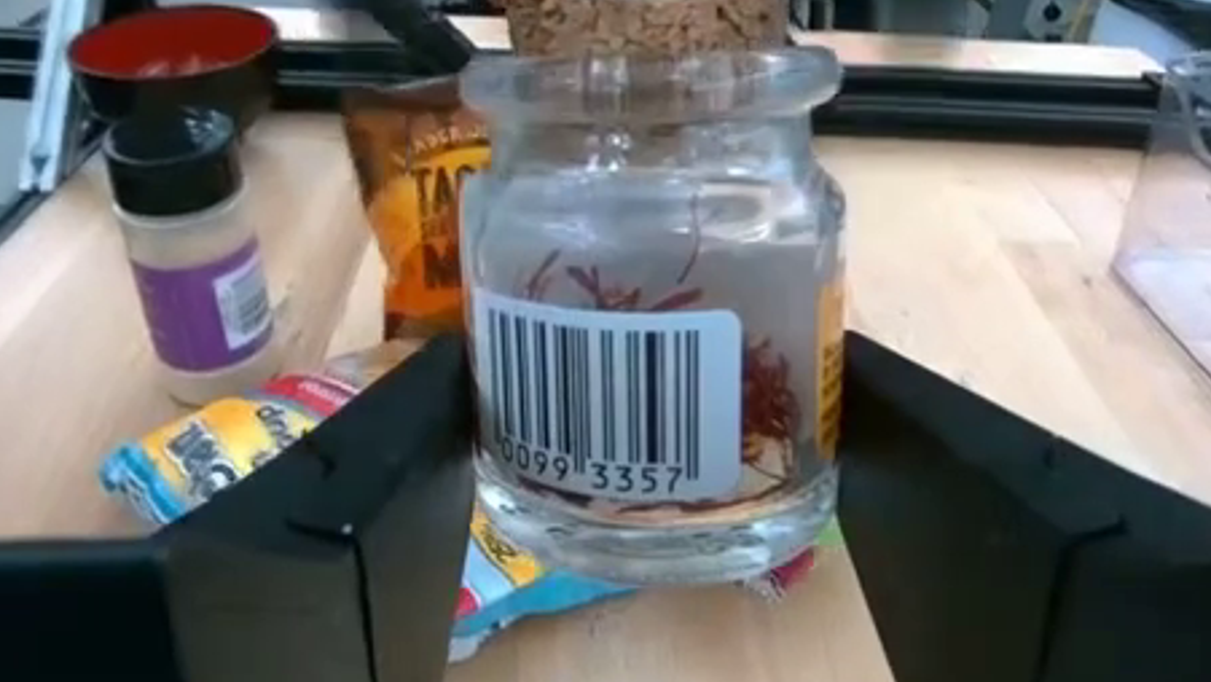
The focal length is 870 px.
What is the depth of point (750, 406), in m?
0.08
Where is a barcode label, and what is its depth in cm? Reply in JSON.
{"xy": [605, 385], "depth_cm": 8.0}
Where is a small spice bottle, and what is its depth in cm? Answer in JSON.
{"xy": [170, 154], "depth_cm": 29.0}
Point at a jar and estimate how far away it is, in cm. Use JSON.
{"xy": [653, 202], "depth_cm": 8.0}
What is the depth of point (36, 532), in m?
0.29
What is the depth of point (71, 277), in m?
0.41
